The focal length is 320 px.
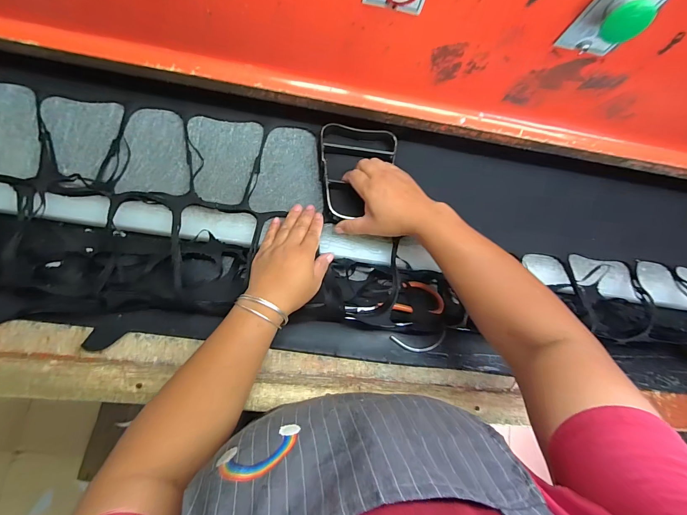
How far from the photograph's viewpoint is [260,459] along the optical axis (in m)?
0.237

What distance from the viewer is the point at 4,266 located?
0.388m

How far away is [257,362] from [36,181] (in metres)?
0.392

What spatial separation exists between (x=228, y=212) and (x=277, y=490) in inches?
13.58

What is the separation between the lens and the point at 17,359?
1.225 feet

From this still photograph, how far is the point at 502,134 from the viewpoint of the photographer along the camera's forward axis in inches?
18.47

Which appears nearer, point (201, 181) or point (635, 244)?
point (201, 181)

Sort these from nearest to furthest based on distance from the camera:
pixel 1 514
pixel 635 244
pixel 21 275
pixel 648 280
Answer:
pixel 21 275 → pixel 648 280 → pixel 635 244 → pixel 1 514

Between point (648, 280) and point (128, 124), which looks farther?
point (648, 280)

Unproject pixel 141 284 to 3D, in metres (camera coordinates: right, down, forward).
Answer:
(-0.277, 0.036, 0.438)

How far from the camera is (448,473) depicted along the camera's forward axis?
0.214 metres

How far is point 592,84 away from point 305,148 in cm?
37.9

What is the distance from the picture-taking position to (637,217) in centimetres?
62.6

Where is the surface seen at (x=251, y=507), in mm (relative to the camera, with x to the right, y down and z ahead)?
(-58, 157, 204)

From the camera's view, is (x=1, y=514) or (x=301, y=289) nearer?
(x=301, y=289)

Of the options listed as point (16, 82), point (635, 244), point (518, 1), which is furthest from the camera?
point (635, 244)

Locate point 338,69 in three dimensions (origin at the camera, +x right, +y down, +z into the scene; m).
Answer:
(-0.007, -0.245, 0.413)

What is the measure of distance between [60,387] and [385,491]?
1.276ft

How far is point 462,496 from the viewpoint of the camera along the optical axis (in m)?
0.196

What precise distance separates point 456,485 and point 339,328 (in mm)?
279

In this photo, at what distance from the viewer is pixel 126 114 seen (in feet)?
1.519

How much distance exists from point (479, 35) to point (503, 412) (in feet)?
1.530

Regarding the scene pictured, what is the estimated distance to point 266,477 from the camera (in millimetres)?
221
